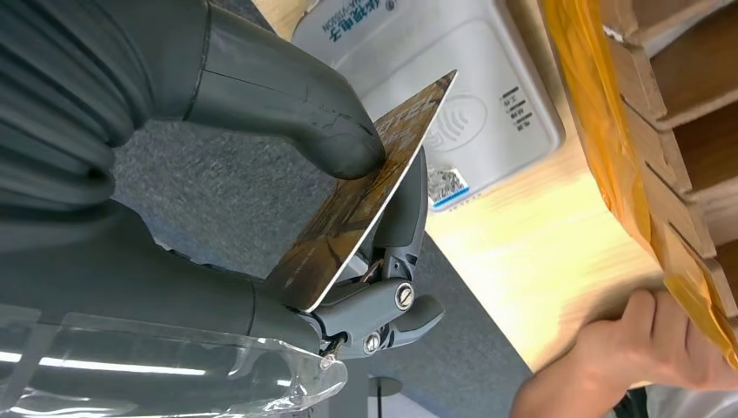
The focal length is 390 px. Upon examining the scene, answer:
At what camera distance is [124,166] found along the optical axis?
1102 millimetres

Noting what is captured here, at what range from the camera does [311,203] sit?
126.4 cm

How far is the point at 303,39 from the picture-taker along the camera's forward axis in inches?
6.30

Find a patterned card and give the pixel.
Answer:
(365, 204)

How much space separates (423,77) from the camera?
166 mm

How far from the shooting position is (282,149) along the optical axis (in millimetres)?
1102

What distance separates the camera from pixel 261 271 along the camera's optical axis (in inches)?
60.17

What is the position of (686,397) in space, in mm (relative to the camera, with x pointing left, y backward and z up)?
(-479, -582, -286)

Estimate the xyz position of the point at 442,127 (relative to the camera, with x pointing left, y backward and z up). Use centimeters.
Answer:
(-3.5, -18.3, 3.8)

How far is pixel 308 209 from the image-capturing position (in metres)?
1.280

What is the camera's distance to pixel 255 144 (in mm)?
1082
